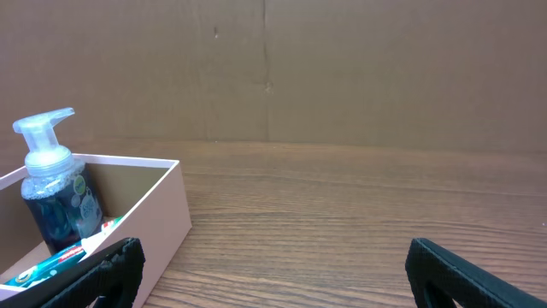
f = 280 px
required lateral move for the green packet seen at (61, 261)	left
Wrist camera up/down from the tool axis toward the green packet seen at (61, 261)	down
